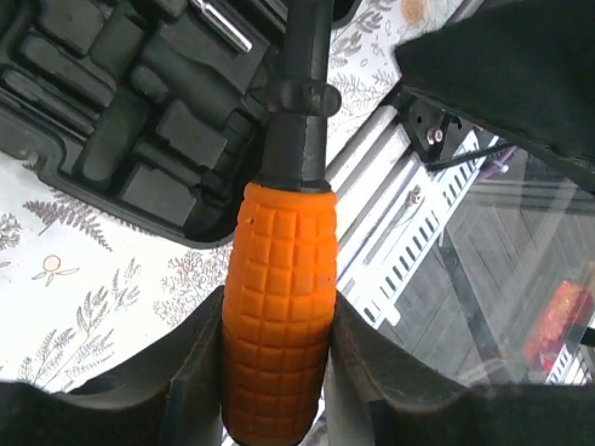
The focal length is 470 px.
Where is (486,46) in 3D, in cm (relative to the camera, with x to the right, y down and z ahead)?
(5.0, -4.7, 12.6)

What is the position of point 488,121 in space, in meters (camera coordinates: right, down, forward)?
(0.052, -0.027, 0.128)

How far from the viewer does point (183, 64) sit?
252 mm

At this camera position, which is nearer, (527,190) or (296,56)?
(296,56)

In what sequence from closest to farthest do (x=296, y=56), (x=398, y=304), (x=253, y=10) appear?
(x=296, y=56) < (x=253, y=10) < (x=398, y=304)

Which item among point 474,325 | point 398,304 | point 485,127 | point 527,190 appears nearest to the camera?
point 485,127

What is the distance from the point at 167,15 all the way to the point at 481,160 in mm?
339

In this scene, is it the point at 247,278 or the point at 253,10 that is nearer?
the point at 247,278

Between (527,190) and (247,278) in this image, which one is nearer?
(247,278)

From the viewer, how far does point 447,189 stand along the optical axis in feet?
1.428

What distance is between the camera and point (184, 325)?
0.106 meters

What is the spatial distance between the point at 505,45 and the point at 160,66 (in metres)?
0.176

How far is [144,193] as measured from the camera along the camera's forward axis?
0.236m

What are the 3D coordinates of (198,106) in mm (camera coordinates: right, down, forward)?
(-54, -63, 256)

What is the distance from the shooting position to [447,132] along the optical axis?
1.338 feet

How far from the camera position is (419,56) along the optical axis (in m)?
0.121

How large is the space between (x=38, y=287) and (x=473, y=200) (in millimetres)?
385

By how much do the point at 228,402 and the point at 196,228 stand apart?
157 millimetres

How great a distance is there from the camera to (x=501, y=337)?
0.529 metres

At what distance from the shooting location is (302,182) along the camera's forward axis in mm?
99

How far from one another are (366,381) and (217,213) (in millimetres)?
209

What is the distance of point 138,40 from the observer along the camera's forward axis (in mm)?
240

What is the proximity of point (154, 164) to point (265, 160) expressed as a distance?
15.8 cm
